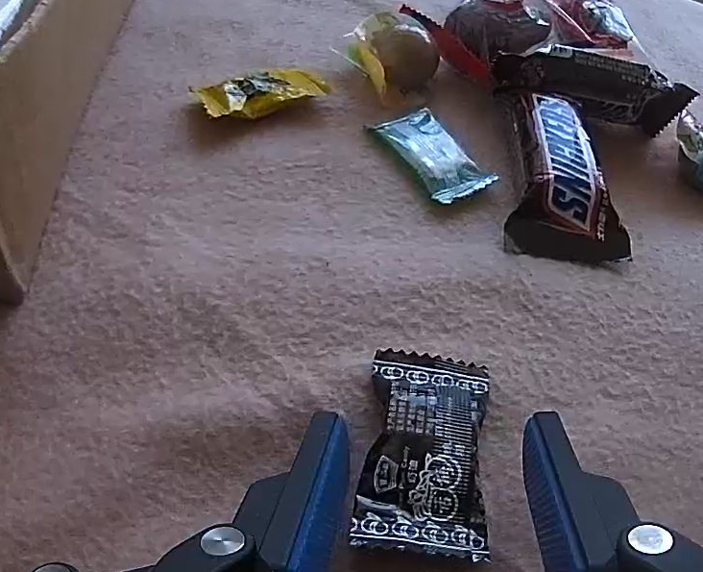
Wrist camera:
Along the optical axis, what's the offset from the black candy wrapper near [424, 469] to the yellow candy near [254, 91]? [inches] Don't use digits.
Answer:
Three inches.
What is the direct line distance between the yellow candy near [254, 91] and the dark chocolate bar near [593, 84]? [inches] Don't use digits.
Answer:
Five inches.
Give me the depth of the spot at pixel [541, 132]. [inches] Don't use digits.
Answer:
Seven inches.
Tell me the distance from the viewpoint to the dark chocolate bar near [593, 84]. [inches] Don't use digits.
Answer:
Eight inches.
Guess how far the teal mint near [434, 157] is from the lens. [inches] Don't use digits.
Answer:
Seven inches.
If I'm looking through this camera, how far away is the spot at pixel [416, 158]? [inches] Don't use digits.
Answer:
Seven inches.
Let me know the depth of the spot at pixel [527, 336]. [inches] Don't use digits.
Answer:
Six inches.
